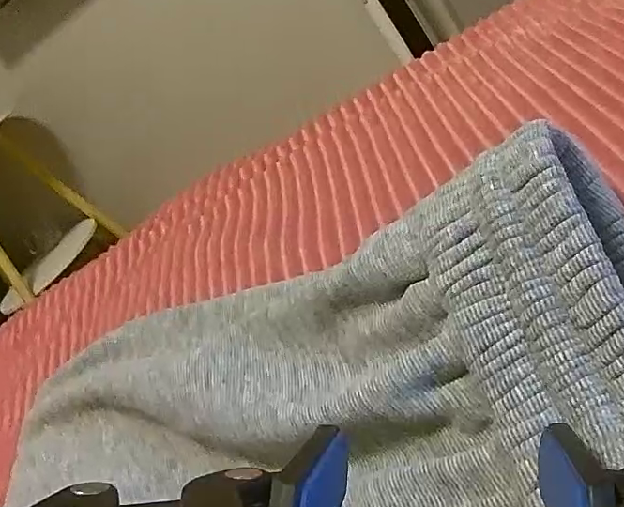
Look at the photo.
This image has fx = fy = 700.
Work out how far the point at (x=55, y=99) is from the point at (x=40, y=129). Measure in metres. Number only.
0.108

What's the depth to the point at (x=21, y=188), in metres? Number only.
2.078

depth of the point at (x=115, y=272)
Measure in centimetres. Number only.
63.3

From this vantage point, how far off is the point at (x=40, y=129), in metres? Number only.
2.034

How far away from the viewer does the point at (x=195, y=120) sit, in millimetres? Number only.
2009

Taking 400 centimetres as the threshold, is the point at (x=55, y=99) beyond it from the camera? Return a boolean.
false

